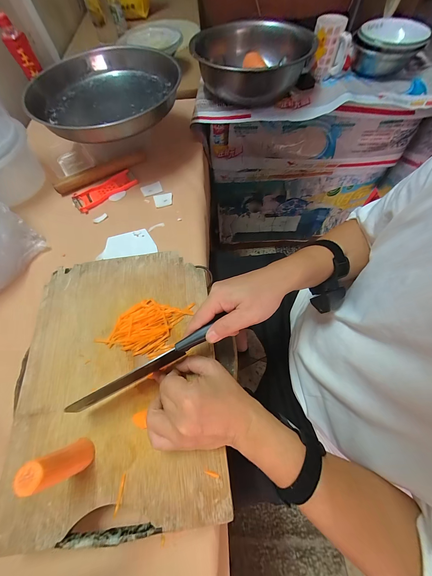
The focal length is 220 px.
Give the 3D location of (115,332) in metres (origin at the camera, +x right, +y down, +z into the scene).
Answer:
(-0.162, 0.072, 0.359)

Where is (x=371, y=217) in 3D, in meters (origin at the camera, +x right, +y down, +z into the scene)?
(0.240, -0.109, 0.340)

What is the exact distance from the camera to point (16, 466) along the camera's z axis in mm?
297

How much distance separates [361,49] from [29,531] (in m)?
1.29

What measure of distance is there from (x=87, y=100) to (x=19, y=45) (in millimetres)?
232

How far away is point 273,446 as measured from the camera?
0.26 m

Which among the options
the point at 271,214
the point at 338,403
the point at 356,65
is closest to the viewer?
the point at 338,403

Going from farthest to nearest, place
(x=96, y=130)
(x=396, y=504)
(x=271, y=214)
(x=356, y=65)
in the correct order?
(x=271, y=214)
(x=356, y=65)
(x=96, y=130)
(x=396, y=504)

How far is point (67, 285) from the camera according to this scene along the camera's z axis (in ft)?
1.34

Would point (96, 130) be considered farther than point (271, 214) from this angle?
No

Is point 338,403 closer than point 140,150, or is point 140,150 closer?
point 338,403

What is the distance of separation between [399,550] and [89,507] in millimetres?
344

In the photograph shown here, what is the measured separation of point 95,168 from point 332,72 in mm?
791

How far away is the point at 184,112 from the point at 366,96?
0.61 metres

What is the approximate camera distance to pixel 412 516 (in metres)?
0.24

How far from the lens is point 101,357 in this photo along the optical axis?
352mm

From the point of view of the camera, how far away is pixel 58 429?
12.39 inches

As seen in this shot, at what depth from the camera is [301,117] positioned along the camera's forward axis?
0.66 meters

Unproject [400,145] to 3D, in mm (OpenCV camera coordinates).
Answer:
(672, -517, 800)

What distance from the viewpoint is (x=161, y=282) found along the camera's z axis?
40.6 centimetres

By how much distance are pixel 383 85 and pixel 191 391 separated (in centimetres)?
97.9

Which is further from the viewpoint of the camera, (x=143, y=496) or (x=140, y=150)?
(x=140, y=150)

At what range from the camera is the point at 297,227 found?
117.7 cm
